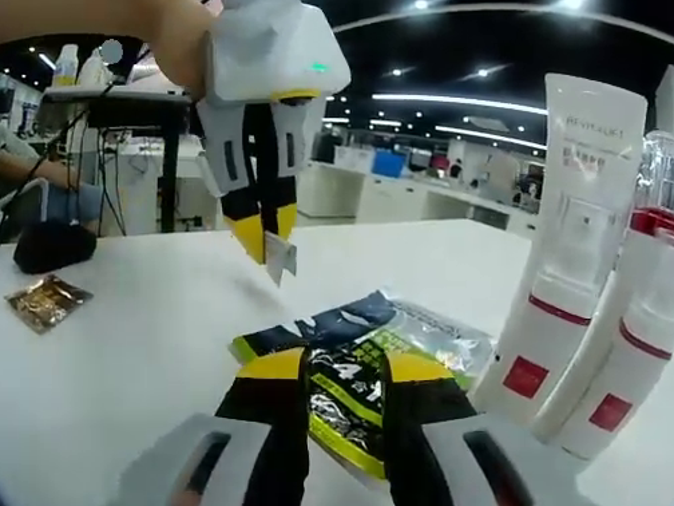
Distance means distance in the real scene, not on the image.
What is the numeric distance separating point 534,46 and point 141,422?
374.5cm

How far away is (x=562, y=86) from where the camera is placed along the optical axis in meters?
0.089

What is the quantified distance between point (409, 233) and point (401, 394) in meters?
0.507

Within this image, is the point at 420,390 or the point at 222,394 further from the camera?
the point at 222,394

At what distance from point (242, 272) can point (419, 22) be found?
143.25 inches

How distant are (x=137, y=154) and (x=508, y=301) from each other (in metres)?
1.720

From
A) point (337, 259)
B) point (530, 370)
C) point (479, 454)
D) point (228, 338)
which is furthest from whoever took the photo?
point (337, 259)

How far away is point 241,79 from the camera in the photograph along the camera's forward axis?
109 mm

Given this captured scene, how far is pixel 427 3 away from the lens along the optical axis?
77.66 inches

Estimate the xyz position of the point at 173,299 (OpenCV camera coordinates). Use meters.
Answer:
(-0.133, 0.040, 0.201)

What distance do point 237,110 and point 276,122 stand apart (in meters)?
0.036

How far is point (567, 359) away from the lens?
75mm

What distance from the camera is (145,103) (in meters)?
0.309

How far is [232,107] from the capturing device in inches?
5.90

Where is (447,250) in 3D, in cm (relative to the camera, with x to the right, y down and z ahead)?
(20.0, -0.2, 48.9)

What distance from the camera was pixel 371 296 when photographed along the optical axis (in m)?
0.270

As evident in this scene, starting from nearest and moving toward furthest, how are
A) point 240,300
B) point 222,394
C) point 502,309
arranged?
point 222,394 → point 240,300 → point 502,309

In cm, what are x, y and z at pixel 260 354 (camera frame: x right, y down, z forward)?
(-4.8, 6.4, 16.6)

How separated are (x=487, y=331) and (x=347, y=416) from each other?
0.565ft

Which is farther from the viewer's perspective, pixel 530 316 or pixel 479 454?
pixel 530 316

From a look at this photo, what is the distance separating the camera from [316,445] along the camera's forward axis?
0.369ft

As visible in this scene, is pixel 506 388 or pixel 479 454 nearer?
pixel 479 454

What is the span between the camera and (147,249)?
26.9 centimetres
